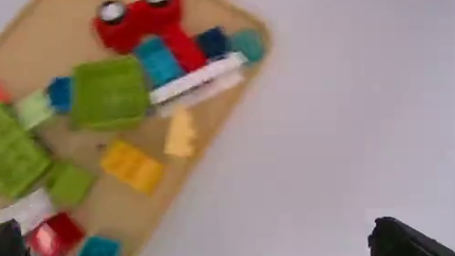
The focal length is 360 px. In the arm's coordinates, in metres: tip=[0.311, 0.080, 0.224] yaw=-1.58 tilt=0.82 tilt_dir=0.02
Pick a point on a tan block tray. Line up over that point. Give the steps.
Tan block tray: pixel (43, 41)
Going straight down, the gripper lands at: (207, 242)
Error right in the picture ≈ -0.186 m
Error up in the picture ≈ 0.216 m
Picture right, in the arm's axes = (cos(yaw), sin(yaw)) = (cos(-1.58), sin(-1.58)) = (-0.009, -1.000)
Picture up, in the arm's axes = (-sin(yaw), cos(yaw)) = (1.000, -0.009)
Move = error right · picture right + error up · picture up = -0.186 · (-0.009, -1.000) + 0.216 · (1.000, -0.009) = (0.218, 0.184) m
Target = tip + move = (0.311, 0.080) + (0.218, 0.184) = (0.529, 0.264) m
Length of the move = √(0.218² + 0.184²) = 0.285 m
Lined up before the move (within 0.02 m)? 0.285 ≥ 0.02, so no
